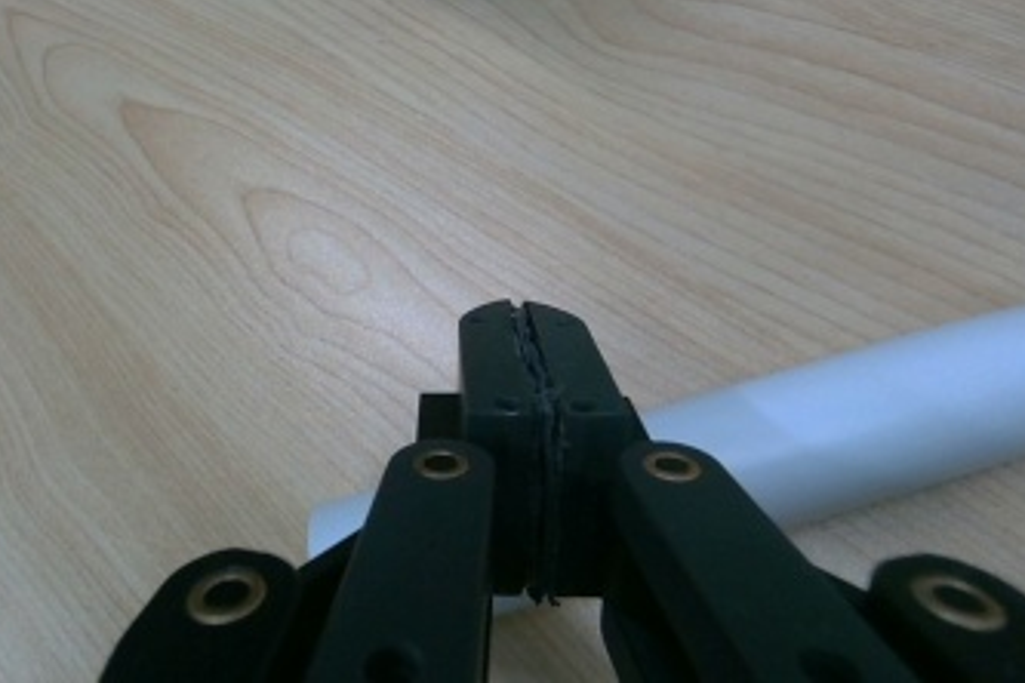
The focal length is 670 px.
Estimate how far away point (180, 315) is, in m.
0.16
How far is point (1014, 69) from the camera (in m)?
0.16
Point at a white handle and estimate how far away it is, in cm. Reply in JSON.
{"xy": [918, 407], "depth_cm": 11.0}
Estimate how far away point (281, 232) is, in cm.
16.3
